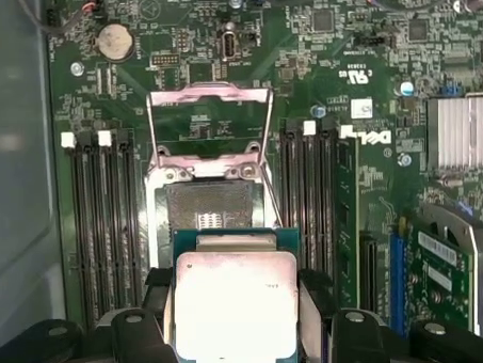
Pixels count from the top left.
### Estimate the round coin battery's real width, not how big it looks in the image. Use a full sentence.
From the image, the width of the round coin battery is estimated at 2.2 cm.

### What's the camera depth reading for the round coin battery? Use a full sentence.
The estimated depth of the round coin battery from the camera is 24.3 cm.

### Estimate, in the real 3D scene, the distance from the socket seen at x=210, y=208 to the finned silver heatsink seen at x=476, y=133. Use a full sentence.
distance from the socket to the finned silver heatsink is roughly 16.5 cm

